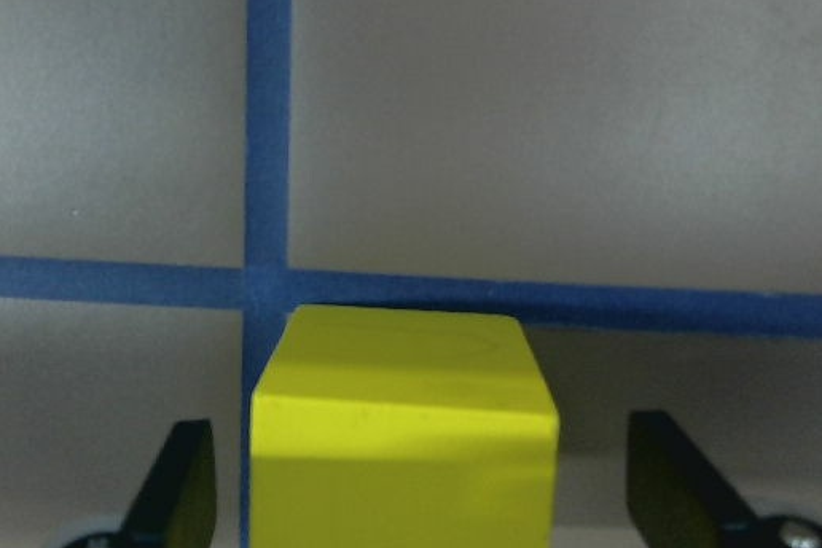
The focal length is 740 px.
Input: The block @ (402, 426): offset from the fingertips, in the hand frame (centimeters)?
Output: left 1 / up 2 / back 4
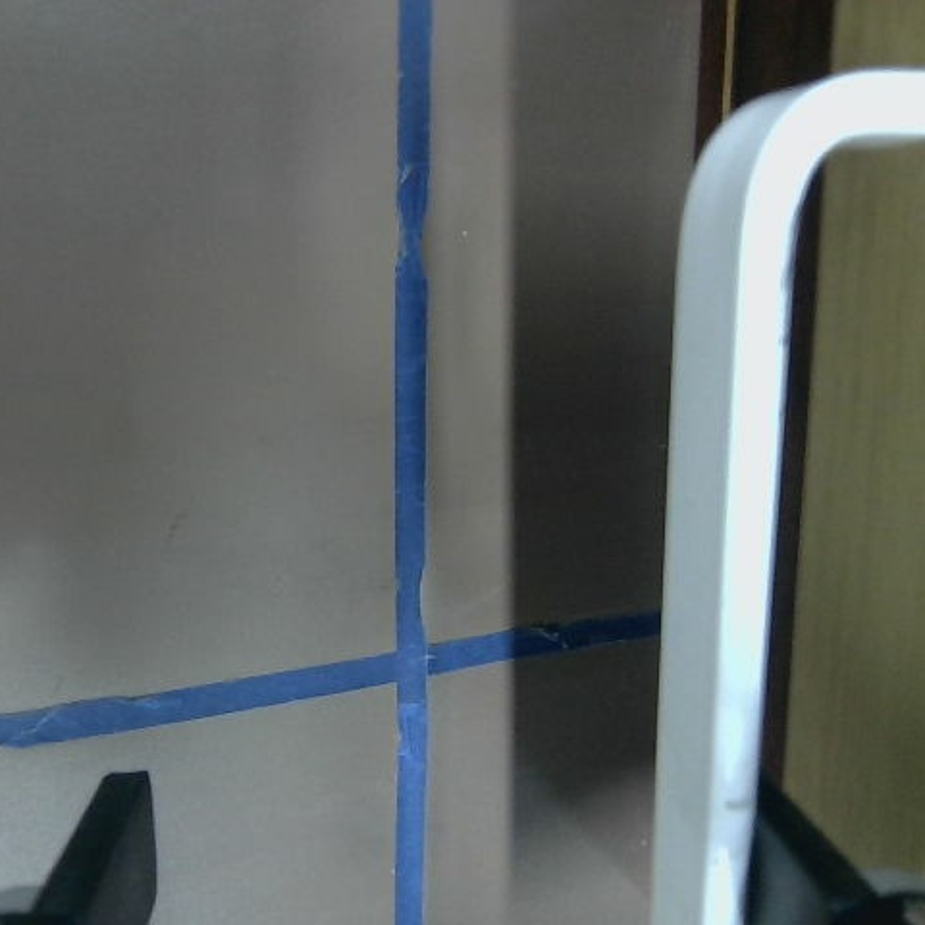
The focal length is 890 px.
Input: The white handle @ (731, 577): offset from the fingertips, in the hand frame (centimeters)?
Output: right 5 / up 4 / back 2
